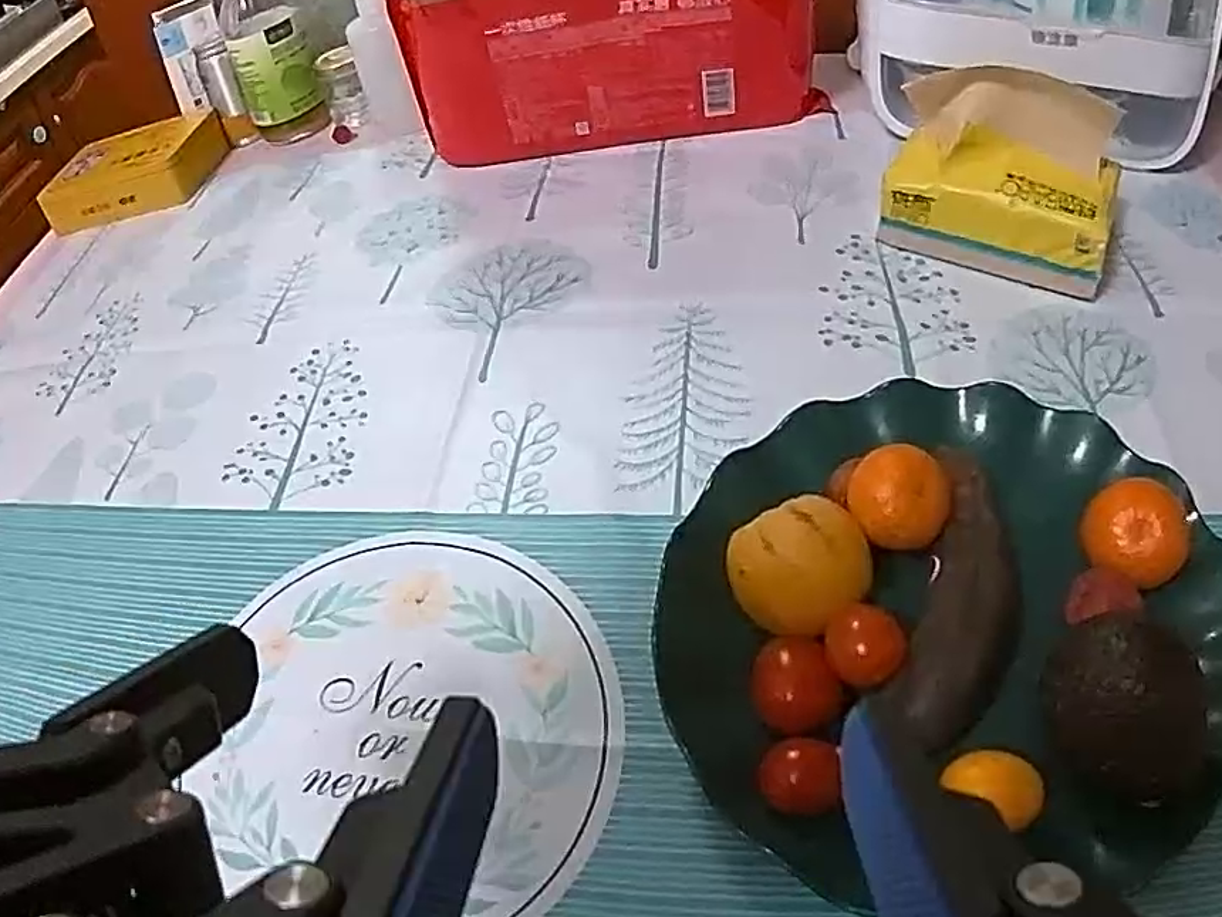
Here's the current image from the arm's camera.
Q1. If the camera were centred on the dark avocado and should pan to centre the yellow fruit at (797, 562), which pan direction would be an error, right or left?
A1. Right

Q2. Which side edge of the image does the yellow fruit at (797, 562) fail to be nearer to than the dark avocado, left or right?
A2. Right

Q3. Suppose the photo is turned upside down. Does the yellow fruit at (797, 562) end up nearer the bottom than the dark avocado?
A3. Yes

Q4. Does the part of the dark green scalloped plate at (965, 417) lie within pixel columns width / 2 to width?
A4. Yes

